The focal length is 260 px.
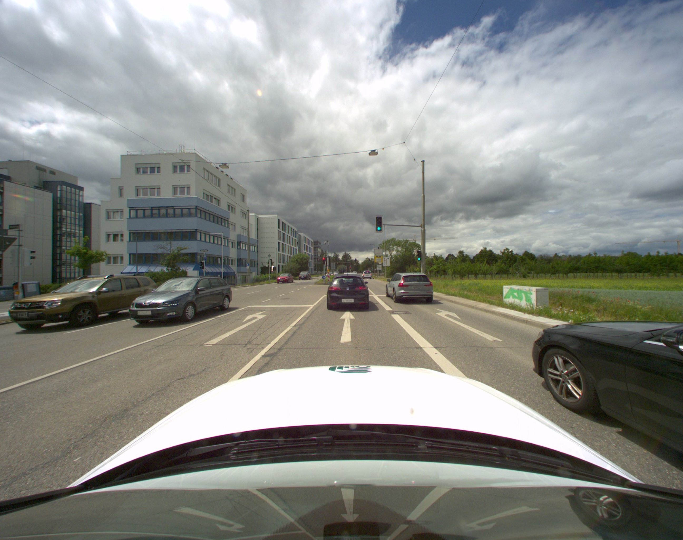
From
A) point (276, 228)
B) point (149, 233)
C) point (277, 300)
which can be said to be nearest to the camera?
point (277, 300)

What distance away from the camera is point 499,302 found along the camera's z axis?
10.2 meters

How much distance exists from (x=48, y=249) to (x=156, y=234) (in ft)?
80.9

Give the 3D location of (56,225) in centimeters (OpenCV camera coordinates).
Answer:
(-5471, -795, 4823)

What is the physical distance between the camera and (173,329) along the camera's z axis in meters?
7.16

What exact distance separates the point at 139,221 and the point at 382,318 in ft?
156

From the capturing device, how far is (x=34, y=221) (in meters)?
44.1

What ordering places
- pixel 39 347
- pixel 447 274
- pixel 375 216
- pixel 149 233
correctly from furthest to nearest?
pixel 447 274 → pixel 149 233 → pixel 375 216 → pixel 39 347

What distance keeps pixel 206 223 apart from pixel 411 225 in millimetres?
35807

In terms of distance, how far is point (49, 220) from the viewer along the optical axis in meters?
46.3

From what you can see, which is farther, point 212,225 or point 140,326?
point 212,225

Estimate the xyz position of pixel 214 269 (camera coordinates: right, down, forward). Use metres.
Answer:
(-22.45, 0.21, 43.47)

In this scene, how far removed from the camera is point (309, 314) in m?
9.20

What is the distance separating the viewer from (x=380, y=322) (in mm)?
7939

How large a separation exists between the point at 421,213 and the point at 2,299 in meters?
44.5

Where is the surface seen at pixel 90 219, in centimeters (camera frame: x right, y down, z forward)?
(-5358, -1006, 5354)

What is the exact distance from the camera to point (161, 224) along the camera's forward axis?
4025 cm

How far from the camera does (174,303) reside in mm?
8297

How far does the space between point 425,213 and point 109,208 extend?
49.7 metres

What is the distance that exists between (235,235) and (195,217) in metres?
14.6

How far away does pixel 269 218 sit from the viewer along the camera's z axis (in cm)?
7828

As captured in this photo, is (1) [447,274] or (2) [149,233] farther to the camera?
(1) [447,274]

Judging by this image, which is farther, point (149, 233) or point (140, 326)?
point (149, 233)
